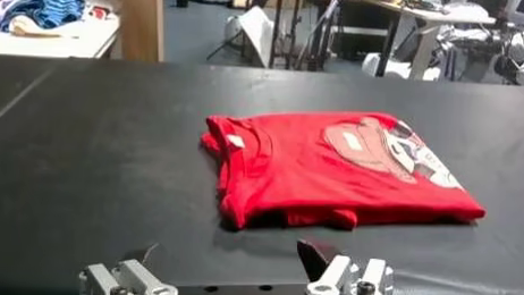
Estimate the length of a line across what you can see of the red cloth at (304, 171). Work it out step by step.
True size: about 27.0 cm
Edges: (220, 174), (445, 167)
Apparent size = sqrt((445 - 220)^2 + (174 - 167)^2) = 225 px
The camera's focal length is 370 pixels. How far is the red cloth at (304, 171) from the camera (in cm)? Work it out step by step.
Depth = focal length * true size / apparent size = 370 * 27.0 / 225 = 44.4 cm
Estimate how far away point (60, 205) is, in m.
0.364
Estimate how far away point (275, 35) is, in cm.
335.5
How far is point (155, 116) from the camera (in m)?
0.553
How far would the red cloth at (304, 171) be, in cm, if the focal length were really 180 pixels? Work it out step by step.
Depth = focal length * true size / apparent size = 180 * 27.0 / 225 = 21.6 cm
